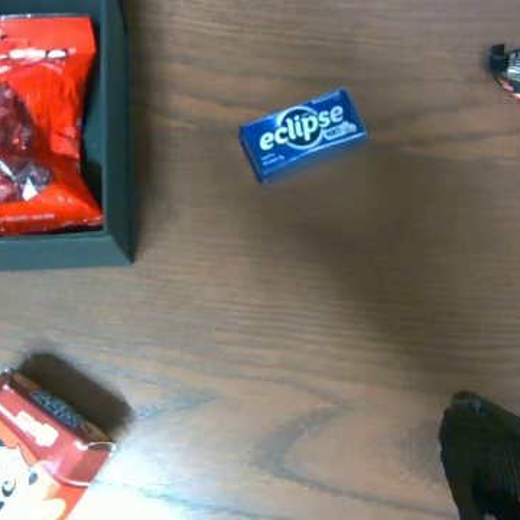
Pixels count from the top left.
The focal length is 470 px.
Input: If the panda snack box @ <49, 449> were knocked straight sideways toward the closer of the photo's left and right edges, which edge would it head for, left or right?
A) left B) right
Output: A
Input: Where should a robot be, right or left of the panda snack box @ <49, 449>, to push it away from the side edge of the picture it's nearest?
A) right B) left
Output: B
